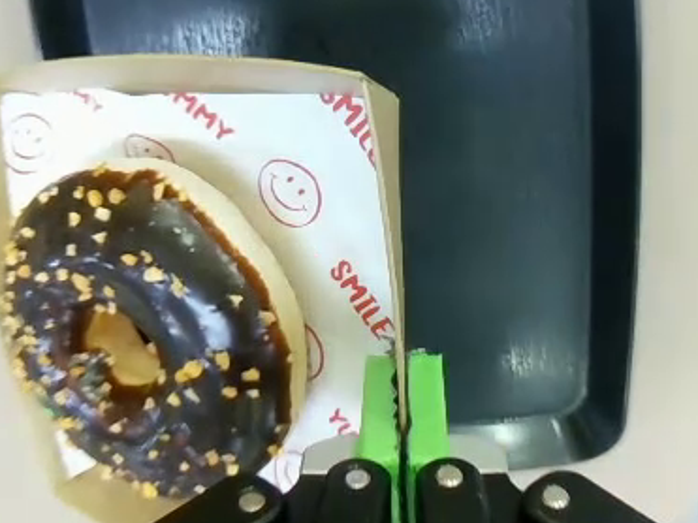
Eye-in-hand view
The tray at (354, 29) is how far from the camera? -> 31.2 centimeters
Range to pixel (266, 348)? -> 13.8 centimeters
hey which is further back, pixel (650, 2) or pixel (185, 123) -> pixel (650, 2)
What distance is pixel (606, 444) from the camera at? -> 37.6 centimeters
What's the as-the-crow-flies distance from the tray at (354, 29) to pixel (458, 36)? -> 5.0 centimeters
